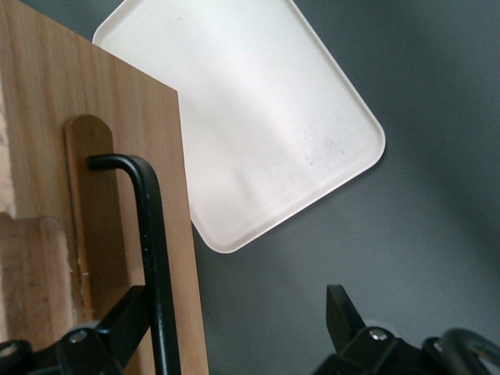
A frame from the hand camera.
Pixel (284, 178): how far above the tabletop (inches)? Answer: 0.0
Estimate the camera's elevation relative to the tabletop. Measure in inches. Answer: 15.3
